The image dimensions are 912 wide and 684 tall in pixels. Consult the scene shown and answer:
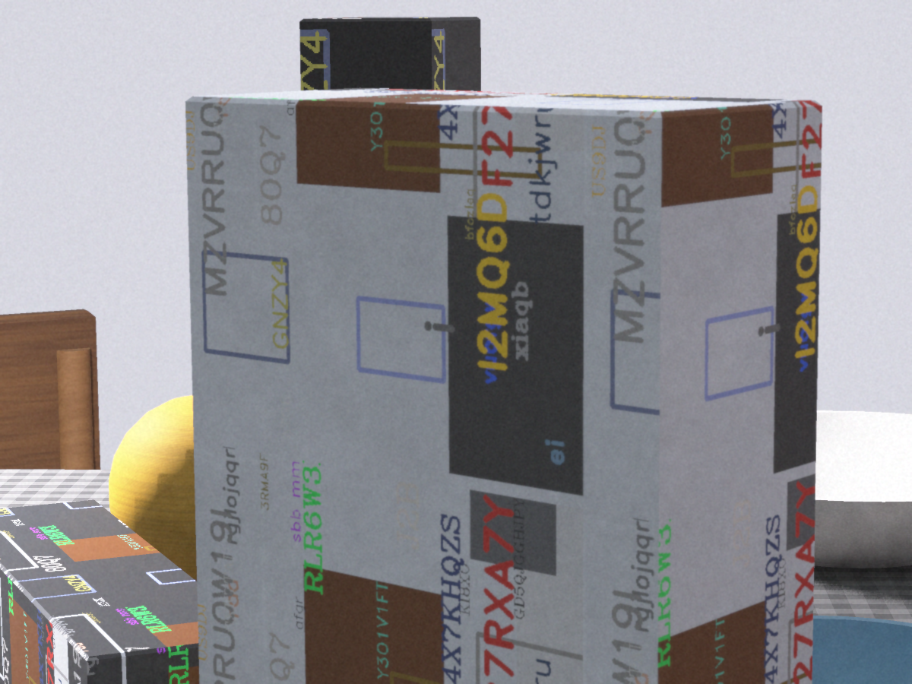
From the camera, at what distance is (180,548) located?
692 mm

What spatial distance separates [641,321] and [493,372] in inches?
1.08

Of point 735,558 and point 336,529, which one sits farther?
point 336,529

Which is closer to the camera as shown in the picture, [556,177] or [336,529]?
[556,177]

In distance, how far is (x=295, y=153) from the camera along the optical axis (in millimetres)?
337

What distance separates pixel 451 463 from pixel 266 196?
0.052 m

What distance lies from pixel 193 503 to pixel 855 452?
0.275 metres

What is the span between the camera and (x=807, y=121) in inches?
12.64

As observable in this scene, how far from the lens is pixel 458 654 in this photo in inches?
12.91

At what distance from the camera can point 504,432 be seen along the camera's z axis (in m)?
0.317

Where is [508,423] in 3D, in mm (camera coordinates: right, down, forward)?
(7, 12, 316)

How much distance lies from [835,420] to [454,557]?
1.765 feet

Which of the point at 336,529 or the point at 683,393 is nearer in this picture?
the point at 683,393

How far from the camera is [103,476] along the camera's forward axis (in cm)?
89.4

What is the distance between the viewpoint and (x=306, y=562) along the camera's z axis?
1.135 ft

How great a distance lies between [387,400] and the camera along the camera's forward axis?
1.086 feet

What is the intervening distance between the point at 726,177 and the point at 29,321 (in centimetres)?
155.7

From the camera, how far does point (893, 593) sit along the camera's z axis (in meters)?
0.711

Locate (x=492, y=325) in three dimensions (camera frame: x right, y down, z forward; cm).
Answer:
(0.5, -0.2, 31.6)

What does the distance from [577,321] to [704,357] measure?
0.018 meters

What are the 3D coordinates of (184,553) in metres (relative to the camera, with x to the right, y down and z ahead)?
(-0.084, 0.066, 0.693)
